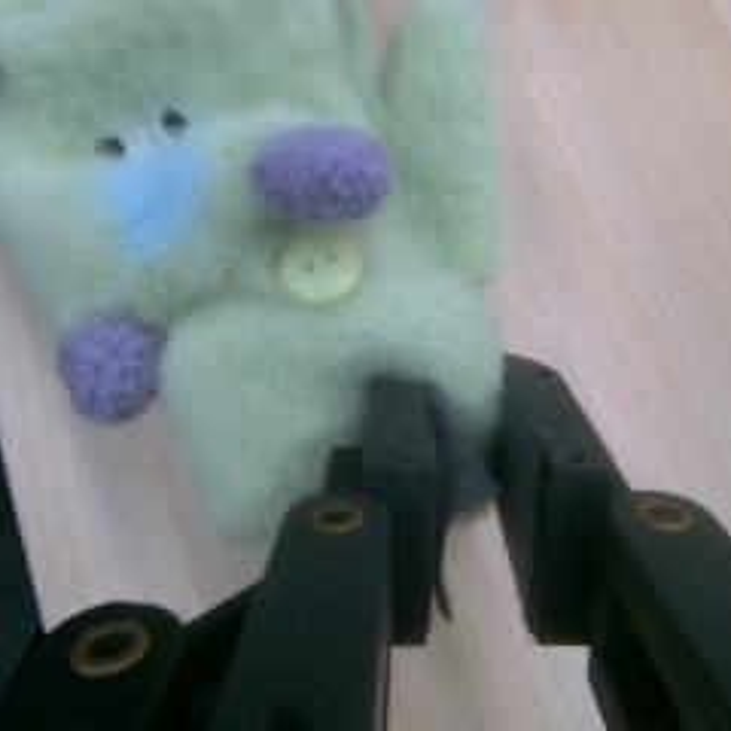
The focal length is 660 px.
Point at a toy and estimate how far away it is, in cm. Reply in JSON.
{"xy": [236, 175], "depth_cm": 10.3}
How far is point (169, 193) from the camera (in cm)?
11.3
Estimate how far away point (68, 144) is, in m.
0.097
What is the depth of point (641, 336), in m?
0.143
